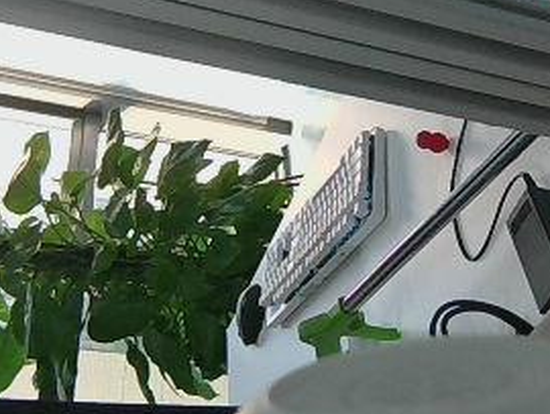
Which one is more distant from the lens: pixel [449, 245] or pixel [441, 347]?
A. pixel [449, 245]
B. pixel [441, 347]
A. pixel [449, 245]

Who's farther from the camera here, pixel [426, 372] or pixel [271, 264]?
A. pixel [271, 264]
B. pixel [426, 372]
A. pixel [271, 264]

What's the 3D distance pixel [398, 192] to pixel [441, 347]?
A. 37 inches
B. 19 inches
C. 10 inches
A. 37 inches

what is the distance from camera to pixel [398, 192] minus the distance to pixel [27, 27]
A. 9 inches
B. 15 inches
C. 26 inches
C. 26 inches

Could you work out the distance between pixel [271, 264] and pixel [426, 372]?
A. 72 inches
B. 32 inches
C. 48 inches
C. 48 inches

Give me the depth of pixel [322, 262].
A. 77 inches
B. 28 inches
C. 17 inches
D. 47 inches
D. 47 inches

